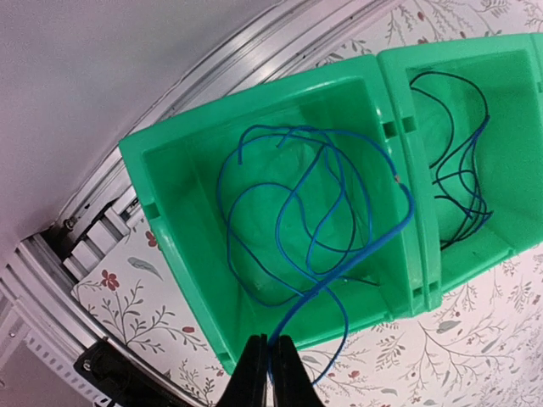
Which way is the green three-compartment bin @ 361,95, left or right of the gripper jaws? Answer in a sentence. The green three-compartment bin @ 361,95 is positioned to the gripper's right.
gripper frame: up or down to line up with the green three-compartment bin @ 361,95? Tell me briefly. Shift up.
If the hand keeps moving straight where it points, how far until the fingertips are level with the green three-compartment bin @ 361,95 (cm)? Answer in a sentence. The forward offset of the green three-compartment bin @ 361,95 from the gripper's fingertips along the gripper's axis is 6.7 cm.
